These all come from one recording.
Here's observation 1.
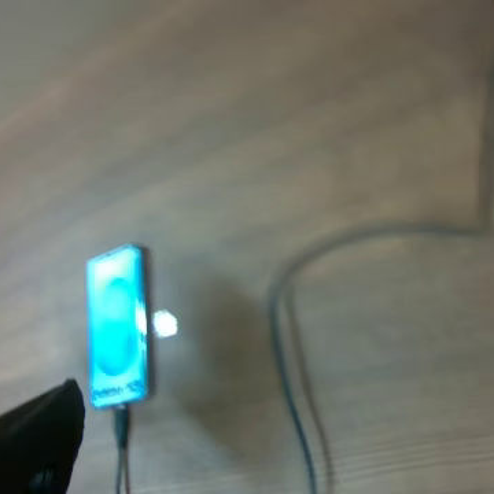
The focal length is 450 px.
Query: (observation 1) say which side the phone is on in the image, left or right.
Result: left
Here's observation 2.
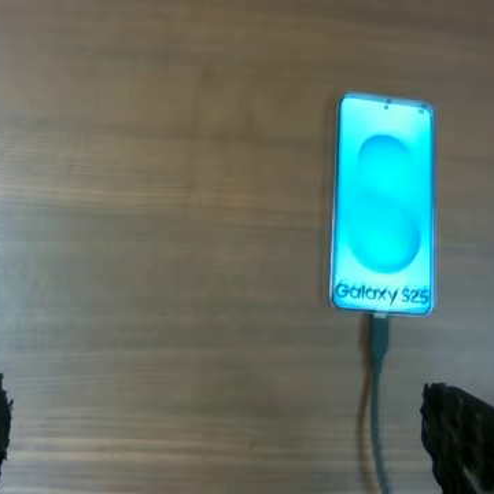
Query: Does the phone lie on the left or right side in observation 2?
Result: right
